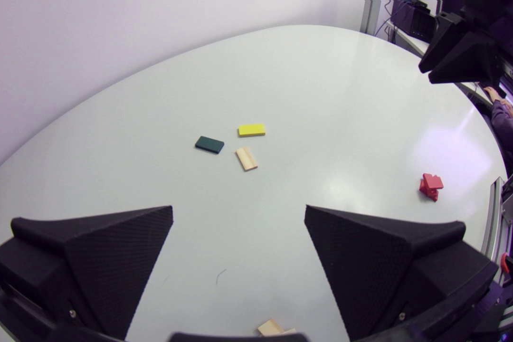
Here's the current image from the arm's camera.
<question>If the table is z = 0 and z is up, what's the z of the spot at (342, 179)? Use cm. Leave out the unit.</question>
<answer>0.0</answer>
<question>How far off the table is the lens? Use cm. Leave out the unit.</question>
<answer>24.9</answer>
